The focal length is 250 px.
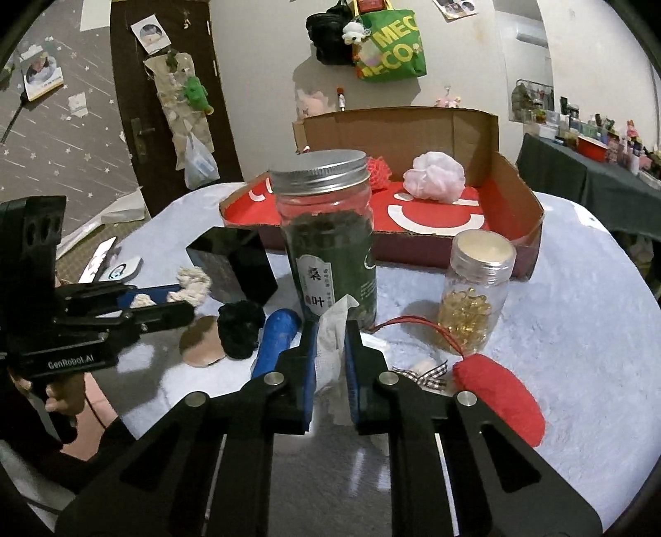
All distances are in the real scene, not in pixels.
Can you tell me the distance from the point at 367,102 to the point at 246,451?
1464 mm

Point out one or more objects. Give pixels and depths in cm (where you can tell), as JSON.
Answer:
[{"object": "pink pouf", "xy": [434, 181], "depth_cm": 32.8}, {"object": "red-lined cardboard box", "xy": [516, 206], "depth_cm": 22.6}, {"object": "blue roll", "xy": [274, 343], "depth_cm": 17.1}, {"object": "beige round puff", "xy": [200, 338], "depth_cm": 18.7}, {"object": "red mesh ball", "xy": [378, 171]}, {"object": "red pouch", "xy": [500, 400], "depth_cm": 9.3}]

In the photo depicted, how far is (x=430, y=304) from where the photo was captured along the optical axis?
0.20 meters

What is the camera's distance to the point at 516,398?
90 millimetres

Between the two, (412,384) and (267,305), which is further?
(267,305)

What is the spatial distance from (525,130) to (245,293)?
1478 mm

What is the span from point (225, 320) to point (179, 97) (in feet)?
5.06

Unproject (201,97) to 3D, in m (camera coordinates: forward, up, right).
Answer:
(1.135, 0.980, -0.749)

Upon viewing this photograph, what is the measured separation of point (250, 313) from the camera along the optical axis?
0.18 m

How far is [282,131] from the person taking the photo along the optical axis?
1.46 meters

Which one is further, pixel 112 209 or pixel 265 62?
pixel 265 62

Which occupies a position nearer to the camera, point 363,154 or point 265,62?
point 363,154

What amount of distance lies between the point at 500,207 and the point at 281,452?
35.5 centimetres

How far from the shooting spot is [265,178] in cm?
37.5

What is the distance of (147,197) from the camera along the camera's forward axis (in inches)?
41.48

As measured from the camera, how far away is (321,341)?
11.9 centimetres

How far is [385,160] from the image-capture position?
0.43 meters

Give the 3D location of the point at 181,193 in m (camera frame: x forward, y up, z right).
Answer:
(1.275, 0.409, -0.856)
